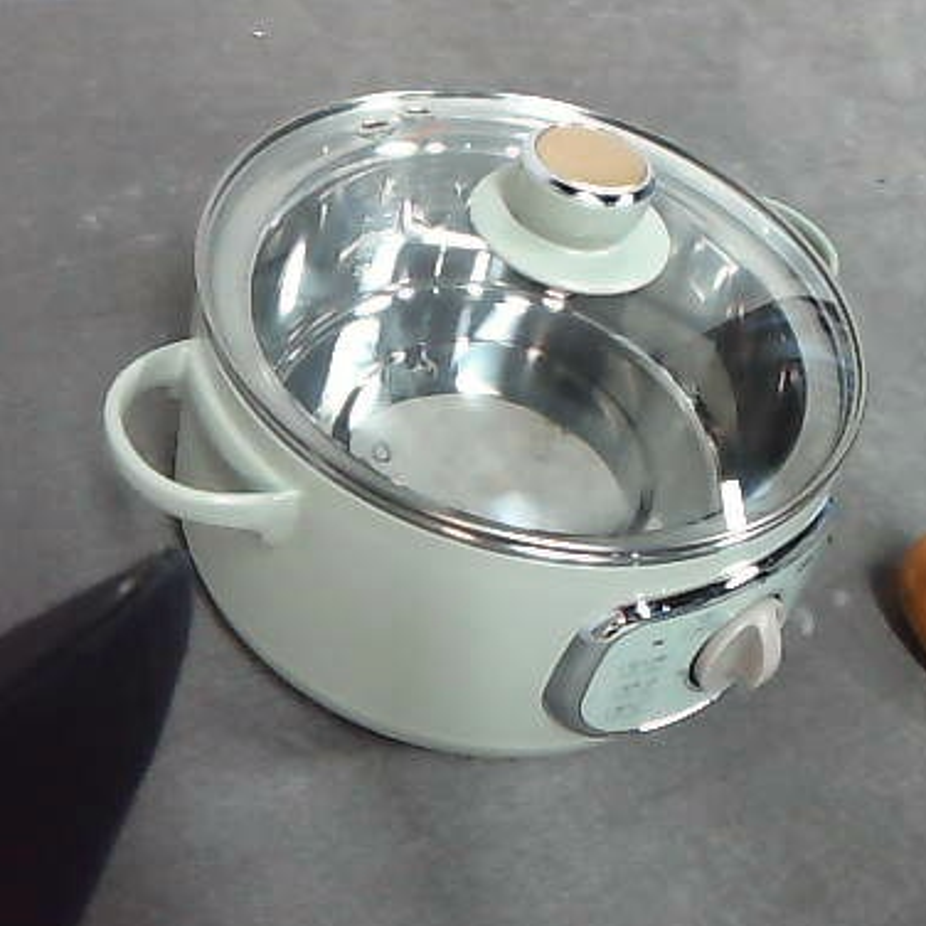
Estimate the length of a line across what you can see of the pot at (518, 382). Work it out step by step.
True size ≈ 21.6 cm
Edge pixels: (195, 321), (821, 538)
Size in the image = √((821 - 195)² + (538 - 321)²) = 663 px
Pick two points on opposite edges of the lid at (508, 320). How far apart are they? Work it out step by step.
True size ≈ 23.5 cm
Edge pixels: (206, 207), (847, 447)
Size in the image = √((847 - 206)² + (447 - 207)²) = 684 px
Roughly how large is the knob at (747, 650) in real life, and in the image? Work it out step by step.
True size ≈ 3.5 cm
Edge pixels: (699, 689), (782, 623)
Size in the image = √((782 - 699)² + (689 - 623)²) = 106 px
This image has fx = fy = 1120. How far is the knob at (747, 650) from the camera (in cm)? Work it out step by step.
Depth = focal length · true size / size in the image = 1120 · 3.5 / 106 = 37.0 cm
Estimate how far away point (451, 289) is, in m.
0.493
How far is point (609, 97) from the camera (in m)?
0.780
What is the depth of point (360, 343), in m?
0.477
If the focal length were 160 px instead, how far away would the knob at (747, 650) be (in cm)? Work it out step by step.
Depth = focal length · true size / size in the image = 160 · 3.5 / 106 = 5.3 cm
